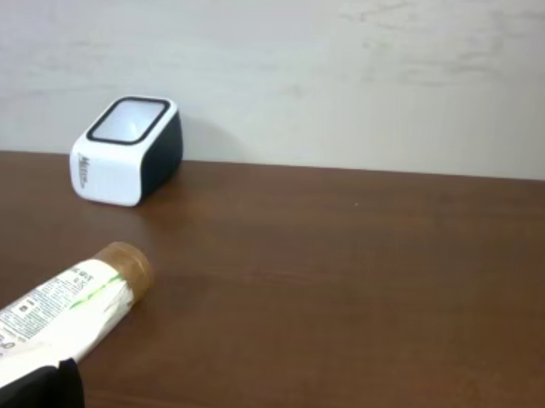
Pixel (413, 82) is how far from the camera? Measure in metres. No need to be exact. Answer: Around 0.56 metres.
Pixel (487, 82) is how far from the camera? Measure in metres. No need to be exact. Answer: Around 0.54 metres.
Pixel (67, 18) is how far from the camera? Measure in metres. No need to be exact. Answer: Around 0.61 metres.
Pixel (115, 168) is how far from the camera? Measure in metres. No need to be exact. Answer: Around 0.52 metres.
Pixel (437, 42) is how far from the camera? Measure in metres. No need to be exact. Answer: Around 0.53 metres.
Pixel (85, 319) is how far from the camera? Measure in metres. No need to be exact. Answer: Around 0.33 metres.
